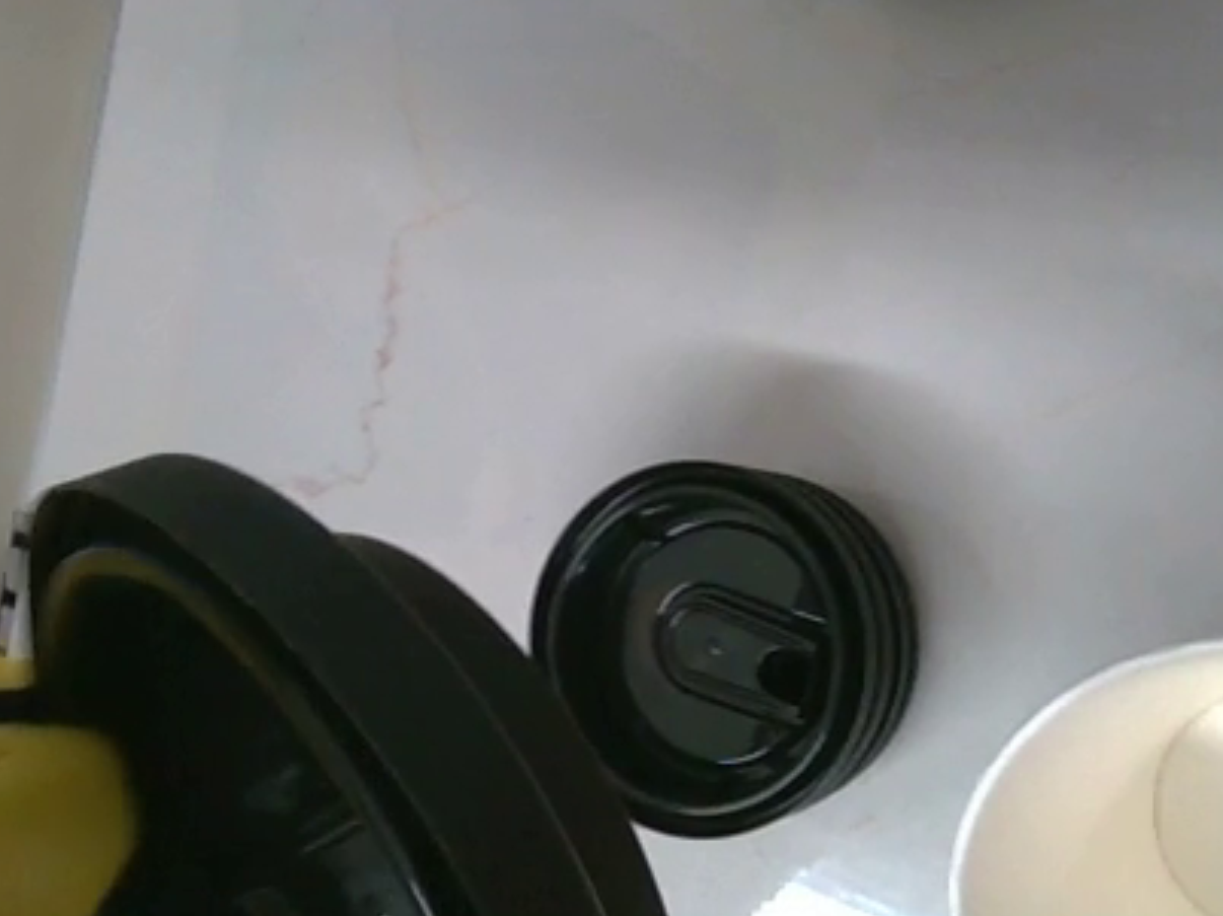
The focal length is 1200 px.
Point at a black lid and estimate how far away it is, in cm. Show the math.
Position in the image: (722, 625)
Opposite edges: (634, 476), (828, 792)
Apparent span = √((828 − 634)² + (792 − 476)²) = 371 px
Actual span ≈ 8.8 cm
Depth = focal length × actual span / apparent span = 1200 × 8.8 / 371 = 28.5 cm
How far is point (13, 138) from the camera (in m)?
0.572
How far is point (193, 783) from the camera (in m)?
0.131
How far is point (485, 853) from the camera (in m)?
0.075
